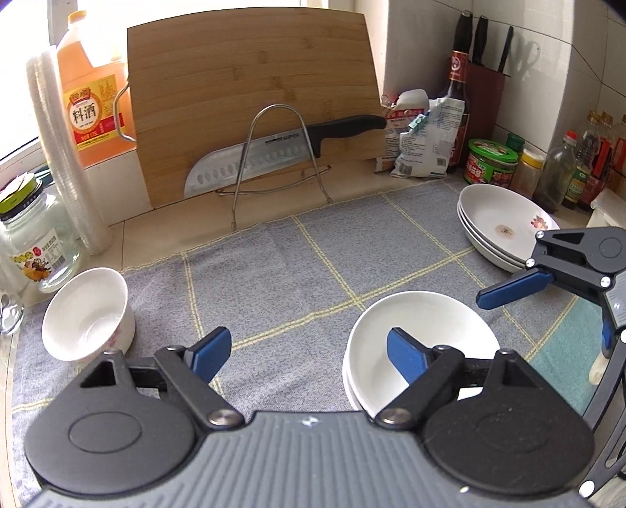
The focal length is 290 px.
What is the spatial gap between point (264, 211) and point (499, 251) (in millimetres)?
310

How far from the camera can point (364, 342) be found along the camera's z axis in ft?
0.613

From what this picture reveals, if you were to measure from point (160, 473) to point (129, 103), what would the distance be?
43.6cm

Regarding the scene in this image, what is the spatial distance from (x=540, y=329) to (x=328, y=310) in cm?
25.0

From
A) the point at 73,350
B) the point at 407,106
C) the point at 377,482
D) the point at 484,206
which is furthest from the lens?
the point at 407,106

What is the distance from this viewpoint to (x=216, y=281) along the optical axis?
307 mm

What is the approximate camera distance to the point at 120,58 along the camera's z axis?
0.871ft

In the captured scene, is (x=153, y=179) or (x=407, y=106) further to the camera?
(x=407, y=106)

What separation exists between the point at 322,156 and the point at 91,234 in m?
0.345

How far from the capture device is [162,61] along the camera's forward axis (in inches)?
10.18

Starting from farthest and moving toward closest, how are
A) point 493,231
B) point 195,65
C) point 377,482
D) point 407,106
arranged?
point 407,106
point 493,231
point 195,65
point 377,482

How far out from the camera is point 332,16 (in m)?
0.317

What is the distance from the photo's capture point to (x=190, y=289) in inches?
11.73

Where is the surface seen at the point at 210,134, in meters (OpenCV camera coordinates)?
(-0.120, -0.155, 0.317)

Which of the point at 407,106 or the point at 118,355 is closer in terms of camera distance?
the point at 118,355

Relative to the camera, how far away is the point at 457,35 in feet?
1.212

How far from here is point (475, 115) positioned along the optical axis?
448mm

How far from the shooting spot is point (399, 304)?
0.663ft

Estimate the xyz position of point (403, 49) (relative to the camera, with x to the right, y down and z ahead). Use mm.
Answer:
(173, -394, 414)

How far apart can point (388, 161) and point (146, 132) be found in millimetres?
390

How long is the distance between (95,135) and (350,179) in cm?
40.8

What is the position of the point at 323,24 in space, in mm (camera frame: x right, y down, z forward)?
(20, -345, 317)

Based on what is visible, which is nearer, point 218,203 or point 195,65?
point 195,65
